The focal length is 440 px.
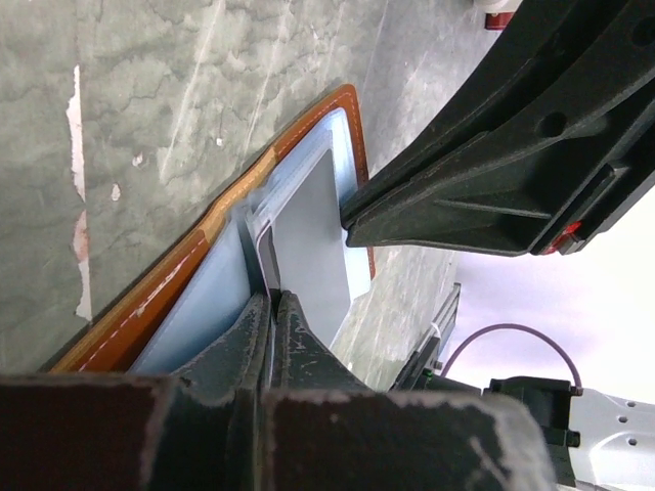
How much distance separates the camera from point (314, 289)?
17.0cm

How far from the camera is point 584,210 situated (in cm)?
17.8

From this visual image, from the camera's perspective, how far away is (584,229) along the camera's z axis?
18.6cm

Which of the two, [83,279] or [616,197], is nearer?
[83,279]

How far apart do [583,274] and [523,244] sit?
0.53 meters

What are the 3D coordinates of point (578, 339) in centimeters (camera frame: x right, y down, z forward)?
(36.3, 13.6, 66.2)

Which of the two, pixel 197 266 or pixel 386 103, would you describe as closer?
pixel 197 266

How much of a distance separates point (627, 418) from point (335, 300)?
0.32m

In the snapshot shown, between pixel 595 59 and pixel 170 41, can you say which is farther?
pixel 595 59

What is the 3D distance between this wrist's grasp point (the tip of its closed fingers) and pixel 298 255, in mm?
17

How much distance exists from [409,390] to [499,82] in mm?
326

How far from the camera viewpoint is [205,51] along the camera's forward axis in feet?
0.35

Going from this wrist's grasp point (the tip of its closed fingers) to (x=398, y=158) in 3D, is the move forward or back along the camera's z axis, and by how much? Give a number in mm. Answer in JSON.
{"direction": "forward", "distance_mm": 27}

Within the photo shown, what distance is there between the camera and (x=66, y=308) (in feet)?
0.28

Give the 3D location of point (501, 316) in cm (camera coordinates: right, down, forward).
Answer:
(27.0, 11.1, 70.5)

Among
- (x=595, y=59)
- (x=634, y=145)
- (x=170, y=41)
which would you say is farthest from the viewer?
(x=634, y=145)

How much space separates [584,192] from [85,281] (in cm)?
17.0

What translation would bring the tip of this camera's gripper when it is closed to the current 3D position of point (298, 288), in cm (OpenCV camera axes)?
(0.6, -0.3, 0.9)

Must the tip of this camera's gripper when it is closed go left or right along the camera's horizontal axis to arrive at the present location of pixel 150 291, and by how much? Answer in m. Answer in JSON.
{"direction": "left", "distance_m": 0.024}

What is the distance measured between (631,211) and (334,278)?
0.57 meters

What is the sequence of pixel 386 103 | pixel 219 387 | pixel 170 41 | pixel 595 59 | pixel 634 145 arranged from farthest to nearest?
pixel 386 103, pixel 634 145, pixel 595 59, pixel 170 41, pixel 219 387

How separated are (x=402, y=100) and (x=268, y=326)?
0.632 ft

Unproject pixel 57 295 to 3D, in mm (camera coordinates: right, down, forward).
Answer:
(-53, 10, 83)

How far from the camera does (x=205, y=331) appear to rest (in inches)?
4.46

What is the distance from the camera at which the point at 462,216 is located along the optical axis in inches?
7.22

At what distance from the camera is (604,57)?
0.457 ft

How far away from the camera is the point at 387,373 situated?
365 mm
